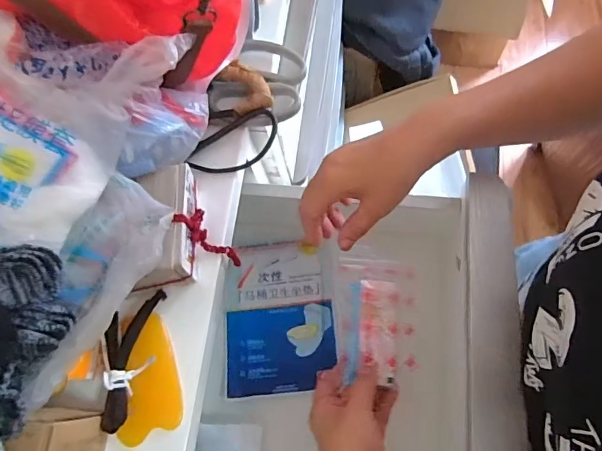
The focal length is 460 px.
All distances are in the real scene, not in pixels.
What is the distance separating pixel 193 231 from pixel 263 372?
218mm

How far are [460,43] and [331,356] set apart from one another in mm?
1340

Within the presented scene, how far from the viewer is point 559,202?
1.206m

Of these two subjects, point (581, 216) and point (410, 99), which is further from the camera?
point (410, 99)

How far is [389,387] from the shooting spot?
17.08 inches

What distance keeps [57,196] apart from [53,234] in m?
0.025

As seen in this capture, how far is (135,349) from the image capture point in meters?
0.377

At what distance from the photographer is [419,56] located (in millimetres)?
1164

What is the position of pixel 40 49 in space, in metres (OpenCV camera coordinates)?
(-0.194, -0.133, 0.360)

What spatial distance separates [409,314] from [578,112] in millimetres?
239

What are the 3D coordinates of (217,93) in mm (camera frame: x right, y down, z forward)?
(-80, -127, 451)

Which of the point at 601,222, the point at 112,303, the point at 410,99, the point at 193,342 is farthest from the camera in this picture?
the point at 410,99

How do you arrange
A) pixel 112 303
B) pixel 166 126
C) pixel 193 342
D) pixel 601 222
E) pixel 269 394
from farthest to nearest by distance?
pixel 269 394, pixel 193 342, pixel 166 126, pixel 112 303, pixel 601 222

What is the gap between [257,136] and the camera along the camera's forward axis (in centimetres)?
47.9

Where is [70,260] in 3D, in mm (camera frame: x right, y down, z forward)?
(-150, 23, 318)

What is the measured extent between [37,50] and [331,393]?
367mm

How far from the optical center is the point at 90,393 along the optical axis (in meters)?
0.373

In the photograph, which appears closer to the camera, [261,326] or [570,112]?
[570,112]

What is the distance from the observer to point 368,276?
0.464 metres

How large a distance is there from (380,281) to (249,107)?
0.691 ft

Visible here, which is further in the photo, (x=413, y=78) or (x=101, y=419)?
(x=413, y=78)

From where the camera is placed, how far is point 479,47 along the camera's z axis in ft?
4.948

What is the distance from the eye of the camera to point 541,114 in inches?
14.65
